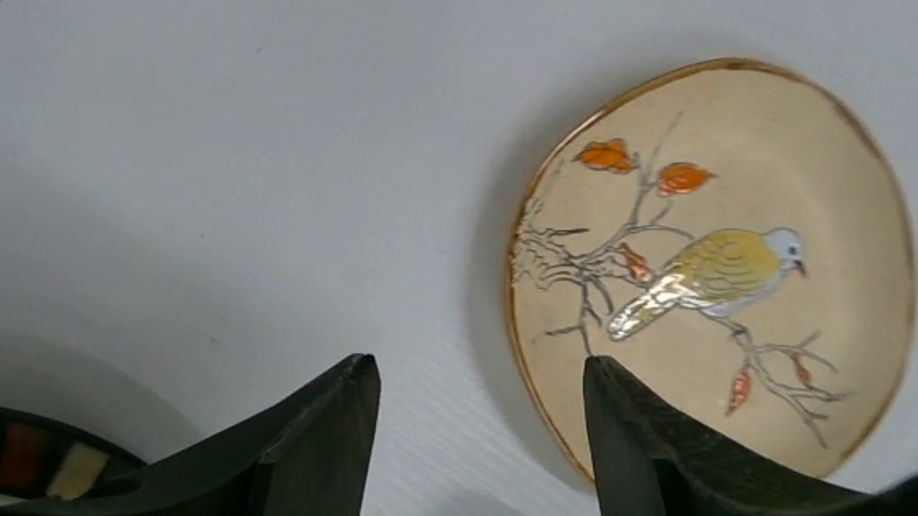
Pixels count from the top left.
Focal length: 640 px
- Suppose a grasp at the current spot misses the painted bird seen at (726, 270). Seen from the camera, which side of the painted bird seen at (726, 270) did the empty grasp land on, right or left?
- Left
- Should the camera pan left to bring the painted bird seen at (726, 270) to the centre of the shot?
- No
